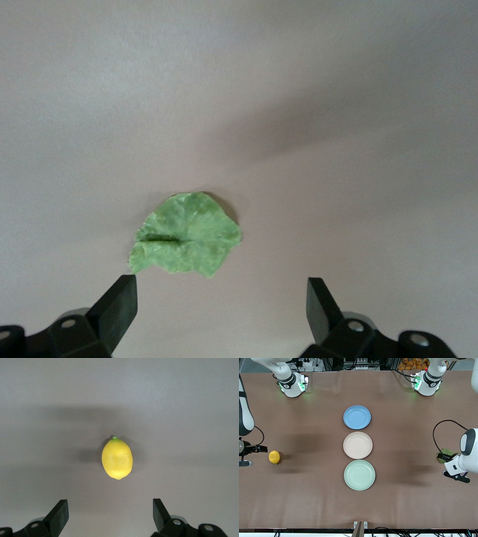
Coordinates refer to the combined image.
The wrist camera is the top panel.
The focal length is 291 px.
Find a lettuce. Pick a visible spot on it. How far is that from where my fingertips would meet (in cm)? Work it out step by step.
Where the fingertips would meet: pixel (223, 291), depth ~ 16.4 cm
Lettuce: pixel (187, 243), depth ~ 32.5 cm
Ahead = object depth - fingertip depth = 32.5 - 16.4 = 16.1 cm
Right of the fingertips ~ -5.0 cm
Down from the fingertips ~ 0.7 cm
Distance = sqrt(ahead**2 + right**2 + down**2) = sqrt(16.1**2 + (-5.0)**2 + 0.7**2) = 16.9 cm
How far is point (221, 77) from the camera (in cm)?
25.1
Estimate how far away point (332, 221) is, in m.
0.316
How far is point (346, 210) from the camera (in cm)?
30.9
